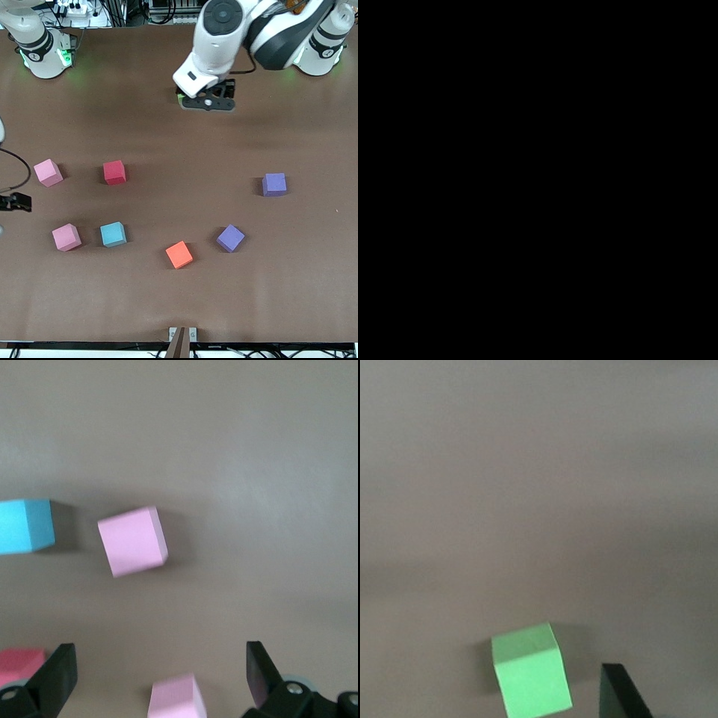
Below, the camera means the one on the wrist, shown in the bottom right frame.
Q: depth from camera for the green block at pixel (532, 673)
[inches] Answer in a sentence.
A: The distance from the camera to the green block at pixel (532, 673) is 15.7 inches.
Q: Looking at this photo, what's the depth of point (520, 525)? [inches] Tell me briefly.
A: The picture puts point (520, 525) at a depth of 16.2 inches.
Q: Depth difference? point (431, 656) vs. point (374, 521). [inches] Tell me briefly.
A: The extra depth of point (431, 656) over point (374, 521) is 2.3 inches.
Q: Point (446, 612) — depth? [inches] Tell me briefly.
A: From the lens, point (446, 612) is about 17.1 inches away.
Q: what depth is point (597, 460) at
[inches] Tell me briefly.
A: In camera coordinates, point (597, 460) has a depth of 15.7 inches.
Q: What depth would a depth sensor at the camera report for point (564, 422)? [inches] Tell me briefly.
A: Looking through the camera, point (564, 422) is about 15.0 inches away.
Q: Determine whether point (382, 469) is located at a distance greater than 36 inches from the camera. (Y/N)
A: N
